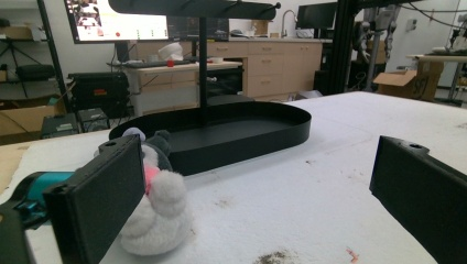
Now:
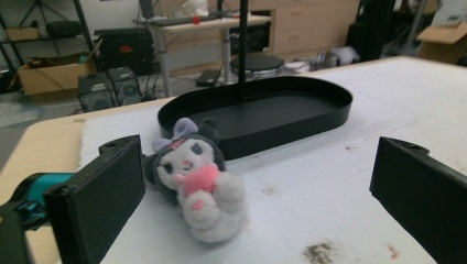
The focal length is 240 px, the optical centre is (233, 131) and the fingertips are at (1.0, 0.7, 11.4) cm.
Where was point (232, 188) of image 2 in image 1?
[170, 186]
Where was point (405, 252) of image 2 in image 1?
[365, 255]
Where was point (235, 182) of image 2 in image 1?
[173, 179]
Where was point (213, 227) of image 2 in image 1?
[145, 232]
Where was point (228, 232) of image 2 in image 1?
[164, 239]
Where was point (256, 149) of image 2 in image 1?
[212, 165]
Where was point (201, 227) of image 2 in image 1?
[129, 232]
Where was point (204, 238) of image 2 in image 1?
[134, 248]
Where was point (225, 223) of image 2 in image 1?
[160, 229]
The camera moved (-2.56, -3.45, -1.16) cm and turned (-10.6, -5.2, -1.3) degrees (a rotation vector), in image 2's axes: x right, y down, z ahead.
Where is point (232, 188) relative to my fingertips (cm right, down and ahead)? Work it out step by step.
In image 1: (170, 186)
Lens distortion: small
Without the rotation = (170, 186) rotated by (10.6, 5.2, 1.3) degrees = (193, 139)
Disparity in y = 139 - 188 = -49 px
Pixels from centre = 139 - 131 = 8 px
Depth = (focal length * move down - pixels from centre * move ahead) / disparity = (240 * (-3.45) - 8 * (-1.16)) / (-49) = (-828 - (-9.28)) / (-49) = -818.72 / (-49) = 16.7 cm
Right of the camera = (x - centre x) * depth / focal length = (232 - 233) * 16.7 / 240 = -0.1 cm
Down from the camera = (y - centre y) * depth / focal length = (188 - 131) * 16.7 / 240 = 4.0 cm
From the fingertips = (right, down, depth) - fingertips = (-0.1, 4.0, 16.7) - (1.0, 0.7, 11.4) = (-1.1, 3.3, 5.3) cm
Between the fingers? no
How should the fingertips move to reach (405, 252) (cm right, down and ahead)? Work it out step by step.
In image 1: (365, 255)
Lens distortion: small
Without the rotation = (365, 255) rotated by (10.6, 5.2, 1.3) degrees = (381, 211)
Disparity in y = 211 - 252 = -41 px
Pixels from centre = 211 - 131 = 80 px
Depth = (focal length * move down - pixels from centre * move ahead) / disparity = (240 * (-3.45) - 80 * (-1.16)) / (-41) = (-828 - (-92.8)) / (-41) = -735.2 / (-41) = 17.9 cm
Right of the camera ~ 13.0 cm
Down from the camera ~ 9.1 cm
From the fingertips = (right, down, depth) - fingertips = (13.0, 9.1, 17.9) - (1.0, 0.7, 11.4) = (12.0, 8.4, 6.5) cm
Between the fingers? no
